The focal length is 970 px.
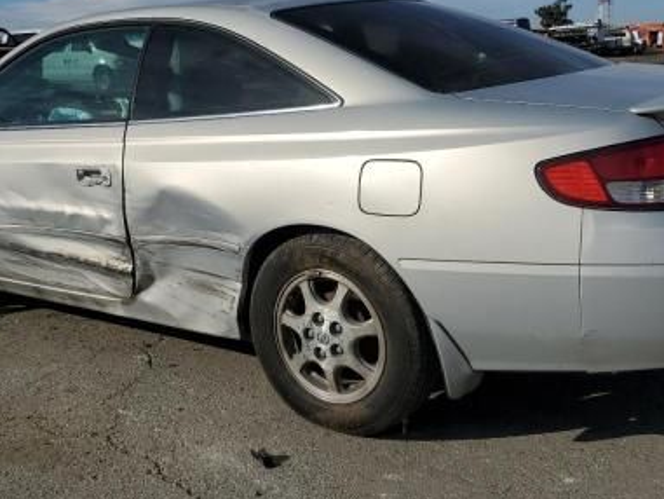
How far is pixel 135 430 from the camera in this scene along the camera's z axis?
354cm

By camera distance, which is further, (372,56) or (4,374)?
(4,374)

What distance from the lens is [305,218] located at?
3.21 meters

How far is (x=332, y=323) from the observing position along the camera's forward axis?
3293 millimetres

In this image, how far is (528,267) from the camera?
9.41ft

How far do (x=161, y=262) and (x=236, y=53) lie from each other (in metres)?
0.85

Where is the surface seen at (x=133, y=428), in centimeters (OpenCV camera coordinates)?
(-73, 65, 355)

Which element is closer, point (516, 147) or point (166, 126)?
point (516, 147)

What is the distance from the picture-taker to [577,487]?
3.02 m

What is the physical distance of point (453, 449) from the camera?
10.8 ft

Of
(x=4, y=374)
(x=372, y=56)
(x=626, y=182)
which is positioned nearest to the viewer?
(x=626, y=182)

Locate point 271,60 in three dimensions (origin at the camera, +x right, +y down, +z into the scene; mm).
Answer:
(-220, -682, 3473)

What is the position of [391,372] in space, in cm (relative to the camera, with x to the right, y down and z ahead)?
(19, 40, 318)

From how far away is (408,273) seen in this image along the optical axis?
304 cm

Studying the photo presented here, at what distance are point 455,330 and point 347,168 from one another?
2.02ft

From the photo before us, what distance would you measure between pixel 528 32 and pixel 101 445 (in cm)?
253

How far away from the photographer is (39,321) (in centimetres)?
483

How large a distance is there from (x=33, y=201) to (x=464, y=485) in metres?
2.16

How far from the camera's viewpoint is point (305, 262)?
326 cm

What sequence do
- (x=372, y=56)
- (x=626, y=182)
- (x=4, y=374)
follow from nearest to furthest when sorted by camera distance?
1. (x=626, y=182)
2. (x=372, y=56)
3. (x=4, y=374)

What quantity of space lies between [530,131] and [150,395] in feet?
6.16

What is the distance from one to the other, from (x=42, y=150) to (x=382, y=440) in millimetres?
1860

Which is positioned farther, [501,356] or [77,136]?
[77,136]
